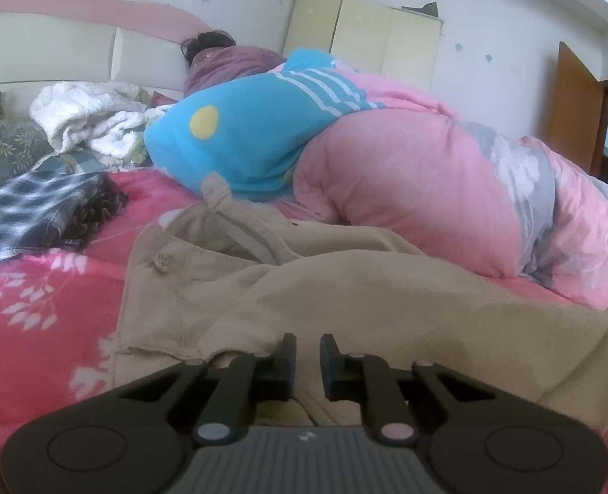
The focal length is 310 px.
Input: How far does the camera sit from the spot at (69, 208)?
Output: Its depth is about 25.9 cm.
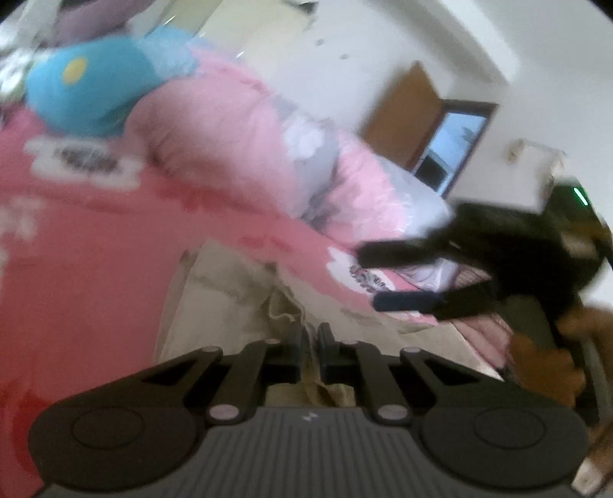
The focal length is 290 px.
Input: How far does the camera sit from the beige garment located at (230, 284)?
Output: Its depth is about 24.5 cm.
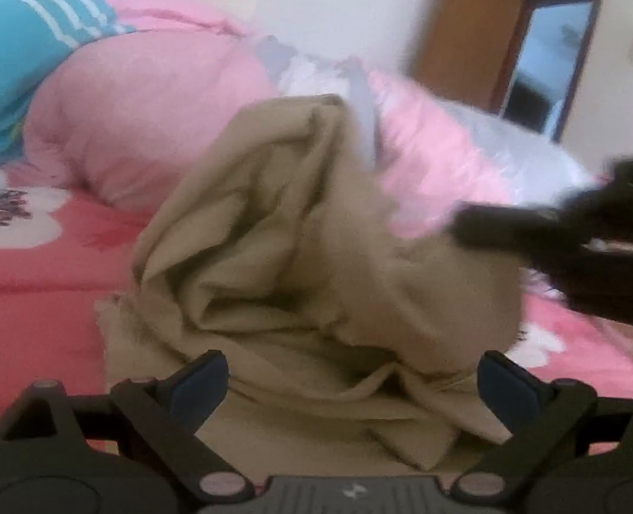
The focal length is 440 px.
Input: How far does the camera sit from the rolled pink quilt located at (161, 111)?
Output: Its depth is about 43.2 cm.
